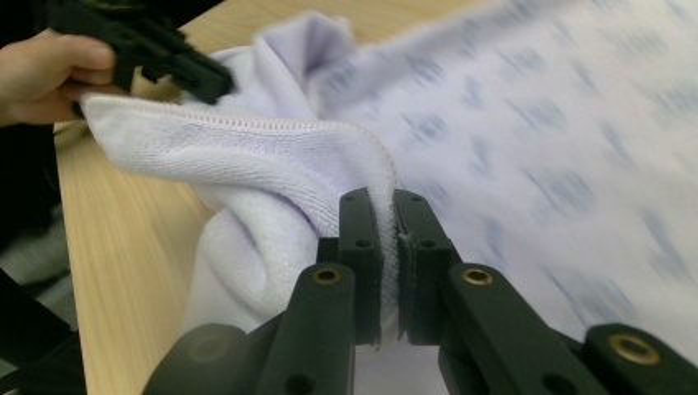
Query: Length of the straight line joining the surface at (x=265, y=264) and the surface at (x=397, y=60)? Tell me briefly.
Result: Approximately 179 millimeters.
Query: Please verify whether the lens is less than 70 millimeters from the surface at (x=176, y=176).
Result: No.
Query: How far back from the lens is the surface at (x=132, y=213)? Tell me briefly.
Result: Looks like 245 millimeters.
